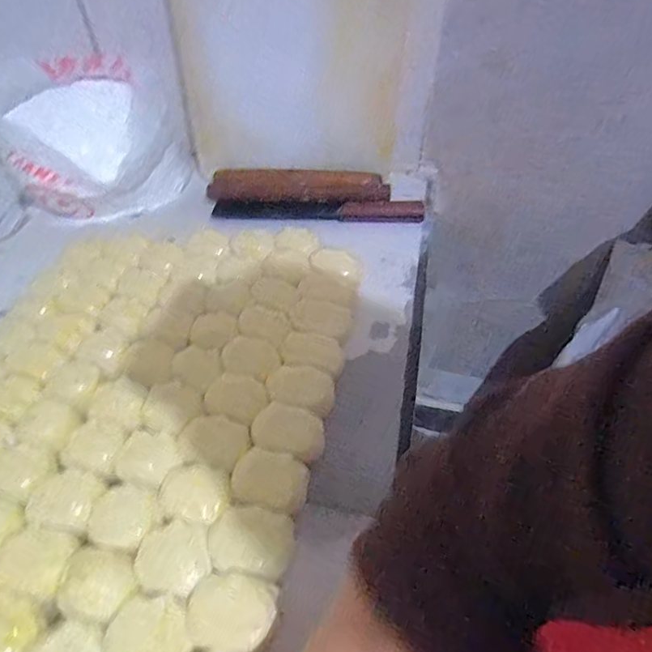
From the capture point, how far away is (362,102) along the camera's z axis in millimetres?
658

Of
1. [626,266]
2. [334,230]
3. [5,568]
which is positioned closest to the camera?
[5,568]

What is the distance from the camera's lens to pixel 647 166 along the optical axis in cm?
68.6

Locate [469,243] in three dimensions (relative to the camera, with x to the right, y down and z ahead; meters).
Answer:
(0.260, -0.150, 0.850)

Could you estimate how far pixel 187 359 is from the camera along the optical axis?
47.0 cm

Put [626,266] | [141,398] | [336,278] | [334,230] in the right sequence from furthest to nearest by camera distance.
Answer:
[626,266]
[334,230]
[336,278]
[141,398]

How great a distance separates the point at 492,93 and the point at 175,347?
0.54m

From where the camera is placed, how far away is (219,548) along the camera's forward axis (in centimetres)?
36.6

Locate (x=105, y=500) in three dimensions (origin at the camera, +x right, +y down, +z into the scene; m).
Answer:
(-0.184, 0.146, 0.390)

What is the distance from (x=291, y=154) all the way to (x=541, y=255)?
0.47 metres

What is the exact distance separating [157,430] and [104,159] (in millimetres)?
466

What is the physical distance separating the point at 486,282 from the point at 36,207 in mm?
780

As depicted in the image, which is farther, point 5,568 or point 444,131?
point 444,131

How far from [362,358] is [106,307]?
0.961 ft

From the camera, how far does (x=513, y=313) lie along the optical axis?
37.29 inches

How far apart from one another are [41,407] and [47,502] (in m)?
0.09

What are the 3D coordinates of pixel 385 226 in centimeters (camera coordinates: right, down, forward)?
(8.4, -14.0, 65.2)

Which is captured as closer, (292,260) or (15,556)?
(15,556)

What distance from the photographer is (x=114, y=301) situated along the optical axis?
0.52 meters

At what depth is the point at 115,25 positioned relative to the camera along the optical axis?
64.4cm

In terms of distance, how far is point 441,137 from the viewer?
68.4 centimetres

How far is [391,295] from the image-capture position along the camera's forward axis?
56.9 centimetres

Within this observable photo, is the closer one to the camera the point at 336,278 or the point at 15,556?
the point at 15,556
